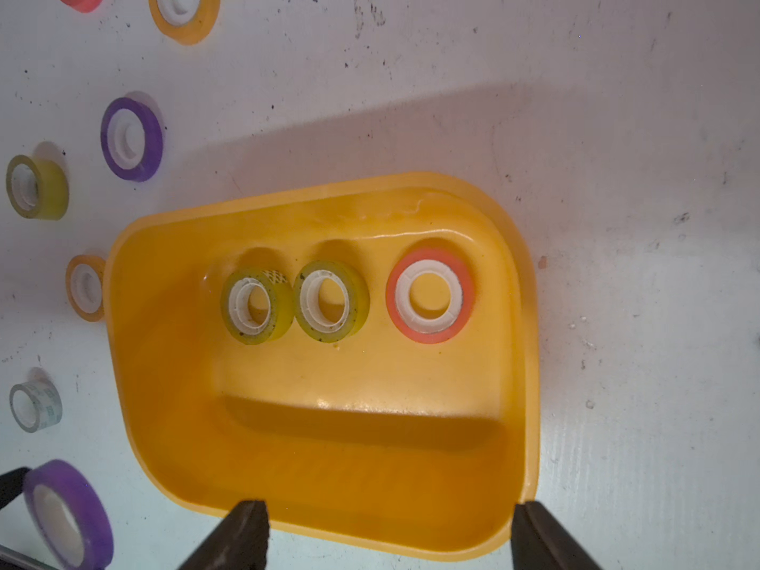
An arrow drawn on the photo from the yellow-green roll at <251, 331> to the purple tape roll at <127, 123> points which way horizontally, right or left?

Left.

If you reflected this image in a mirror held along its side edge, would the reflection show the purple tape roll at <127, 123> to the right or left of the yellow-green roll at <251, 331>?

Right.

